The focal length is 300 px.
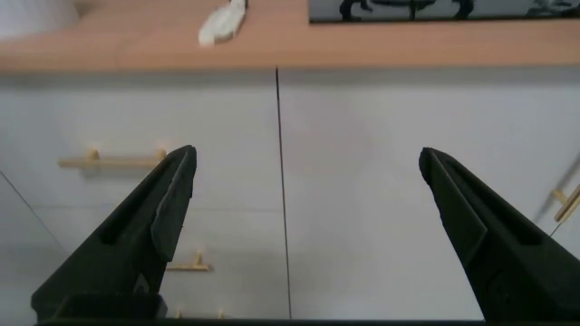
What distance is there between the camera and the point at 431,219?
46.9 cm

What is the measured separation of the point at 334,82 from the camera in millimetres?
312

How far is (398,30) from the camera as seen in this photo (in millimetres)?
312

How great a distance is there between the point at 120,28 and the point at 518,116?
1.557 feet

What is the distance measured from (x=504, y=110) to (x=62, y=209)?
2.075ft

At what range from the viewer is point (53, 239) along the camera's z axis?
0.525m

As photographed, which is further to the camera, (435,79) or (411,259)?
(411,259)

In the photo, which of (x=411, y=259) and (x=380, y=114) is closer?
(x=380, y=114)

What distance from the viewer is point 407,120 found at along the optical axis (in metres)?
0.343

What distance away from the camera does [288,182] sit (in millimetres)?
413

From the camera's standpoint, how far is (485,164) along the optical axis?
392mm

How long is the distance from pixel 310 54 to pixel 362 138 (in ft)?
0.414

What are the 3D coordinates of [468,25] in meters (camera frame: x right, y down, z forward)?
(0.198, -0.148, 0.320)

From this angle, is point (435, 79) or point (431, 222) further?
point (431, 222)

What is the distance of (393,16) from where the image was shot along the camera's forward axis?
14.16 inches

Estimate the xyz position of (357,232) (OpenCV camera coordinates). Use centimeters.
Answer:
(11.6, 11.8, 48.9)

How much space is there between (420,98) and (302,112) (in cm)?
13.0

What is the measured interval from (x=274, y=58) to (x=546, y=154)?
0.375 m

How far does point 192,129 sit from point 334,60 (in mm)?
184

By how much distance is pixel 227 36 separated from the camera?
0.299m

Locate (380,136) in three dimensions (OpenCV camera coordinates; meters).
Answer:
(0.113, -0.030, 0.359)
